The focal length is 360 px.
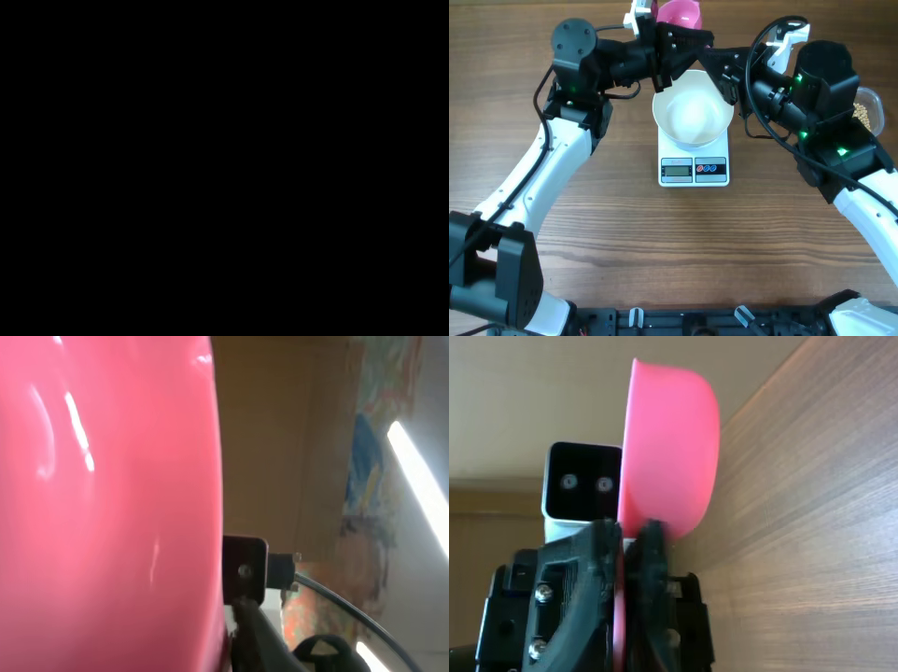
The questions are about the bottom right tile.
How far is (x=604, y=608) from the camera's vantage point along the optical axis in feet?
0.29

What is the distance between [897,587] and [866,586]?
0.127 ft

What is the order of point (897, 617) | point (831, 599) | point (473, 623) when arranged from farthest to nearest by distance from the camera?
1. point (473, 623)
2. point (831, 599)
3. point (897, 617)

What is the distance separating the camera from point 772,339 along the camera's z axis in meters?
0.54

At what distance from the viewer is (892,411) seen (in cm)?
43.1

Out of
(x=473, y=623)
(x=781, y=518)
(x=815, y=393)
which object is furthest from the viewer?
(x=473, y=623)

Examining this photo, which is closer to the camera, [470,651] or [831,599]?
[470,651]

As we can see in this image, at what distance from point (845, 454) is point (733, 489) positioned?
261 millimetres

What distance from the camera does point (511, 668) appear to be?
13.7cm

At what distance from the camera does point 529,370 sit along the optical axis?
50.9 centimetres

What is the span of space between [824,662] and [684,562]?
46.8cm

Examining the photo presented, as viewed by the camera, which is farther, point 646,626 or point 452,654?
point 452,654

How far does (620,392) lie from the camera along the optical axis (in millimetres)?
590

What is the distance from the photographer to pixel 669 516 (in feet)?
0.39

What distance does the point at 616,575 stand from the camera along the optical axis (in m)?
0.10

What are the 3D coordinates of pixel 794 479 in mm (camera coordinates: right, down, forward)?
(179, -37, 567)

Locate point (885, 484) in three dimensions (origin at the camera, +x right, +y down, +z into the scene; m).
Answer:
(0.233, -0.021, 0.434)

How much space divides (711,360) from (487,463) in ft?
1.73

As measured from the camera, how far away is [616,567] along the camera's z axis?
0.10m

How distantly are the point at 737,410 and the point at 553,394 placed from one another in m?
0.34

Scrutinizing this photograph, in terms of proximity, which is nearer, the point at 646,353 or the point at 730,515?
the point at 646,353

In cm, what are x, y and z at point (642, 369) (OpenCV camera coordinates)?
(-1.1, -4.6, 12.3)

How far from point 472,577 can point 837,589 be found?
76.1 centimetres
